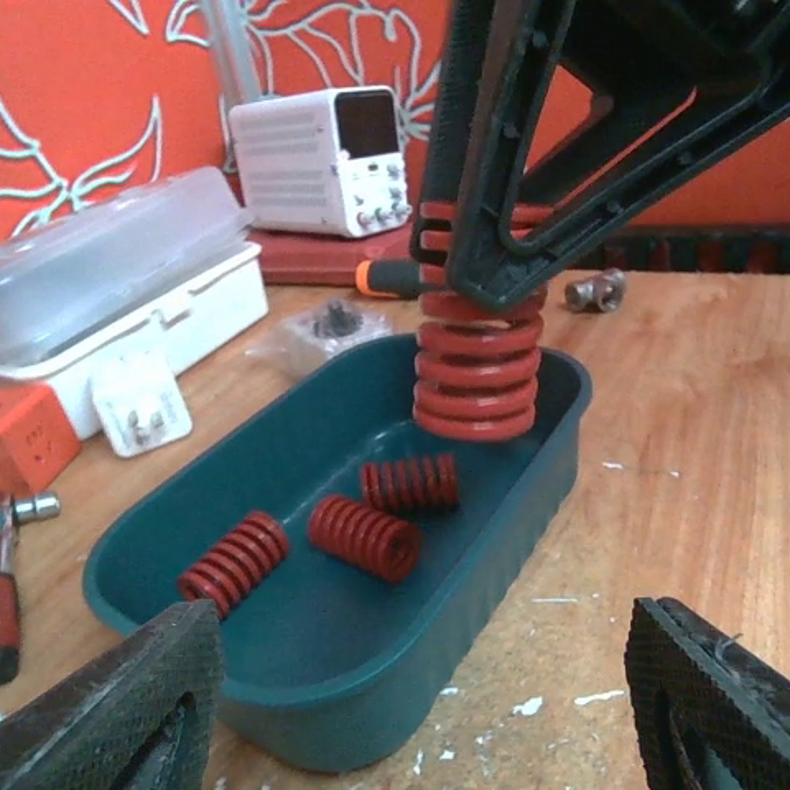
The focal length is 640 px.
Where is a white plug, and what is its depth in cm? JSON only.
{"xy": [137, 399], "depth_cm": 44.7}
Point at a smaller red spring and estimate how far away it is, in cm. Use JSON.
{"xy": [254, 547], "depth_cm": 31.9}
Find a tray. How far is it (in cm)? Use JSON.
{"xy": [310, 632], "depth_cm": 29.6}
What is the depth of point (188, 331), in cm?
56.6
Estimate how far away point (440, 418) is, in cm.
15.1
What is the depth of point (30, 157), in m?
0.614
